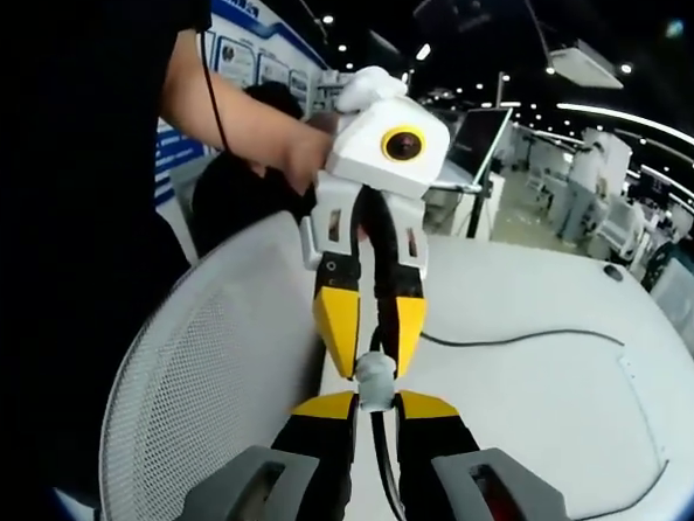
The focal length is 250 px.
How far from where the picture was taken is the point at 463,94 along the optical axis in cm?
370.2

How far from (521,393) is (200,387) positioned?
1.255 ft

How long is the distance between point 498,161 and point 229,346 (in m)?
5.75

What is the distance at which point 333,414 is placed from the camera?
78 mm

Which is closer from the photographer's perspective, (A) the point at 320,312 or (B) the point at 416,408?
(B) the point at 416,408

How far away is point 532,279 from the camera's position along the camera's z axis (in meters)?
0.47

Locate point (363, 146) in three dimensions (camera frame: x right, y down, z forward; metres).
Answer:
(0.010, -0.074, 0.148)

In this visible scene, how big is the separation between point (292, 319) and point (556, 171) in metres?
5.49

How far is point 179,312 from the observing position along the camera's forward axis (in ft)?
0.60

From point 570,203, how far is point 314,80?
4178 mm

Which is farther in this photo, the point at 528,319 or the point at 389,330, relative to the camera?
the point at 528,319

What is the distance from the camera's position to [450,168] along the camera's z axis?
68.5 cm

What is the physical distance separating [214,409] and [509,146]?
19.361 feet

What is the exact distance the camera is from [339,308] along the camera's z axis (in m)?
0.13

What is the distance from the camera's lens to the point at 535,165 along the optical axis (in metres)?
3.68

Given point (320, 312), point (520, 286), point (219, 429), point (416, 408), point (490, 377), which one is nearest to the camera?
point (416, 408)

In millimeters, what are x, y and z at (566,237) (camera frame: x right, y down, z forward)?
(3054, -378, 2458)

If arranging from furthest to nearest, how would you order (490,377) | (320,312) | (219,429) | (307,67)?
(307,67)
(490,377)
(219,429)
(320,312)

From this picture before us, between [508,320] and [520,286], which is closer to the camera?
[508,320]

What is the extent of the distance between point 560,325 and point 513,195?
4.69 metres

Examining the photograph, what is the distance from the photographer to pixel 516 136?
388.0cm

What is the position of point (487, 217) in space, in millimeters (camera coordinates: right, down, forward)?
(1215, -388, 1885)

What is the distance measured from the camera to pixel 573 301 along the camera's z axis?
1.294 feet
